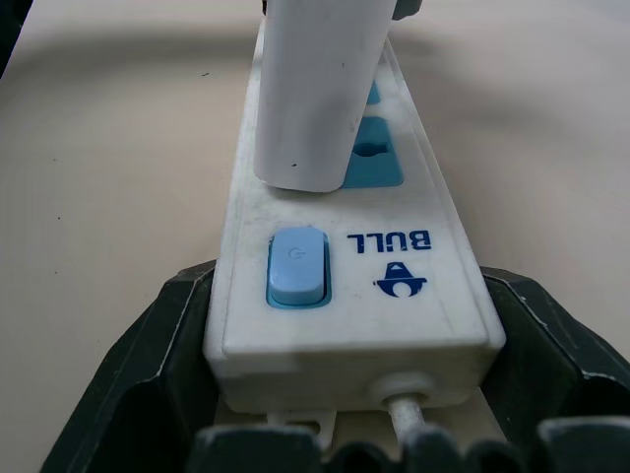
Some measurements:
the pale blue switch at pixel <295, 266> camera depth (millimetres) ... 74
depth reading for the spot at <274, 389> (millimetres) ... 74
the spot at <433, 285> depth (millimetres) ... 74
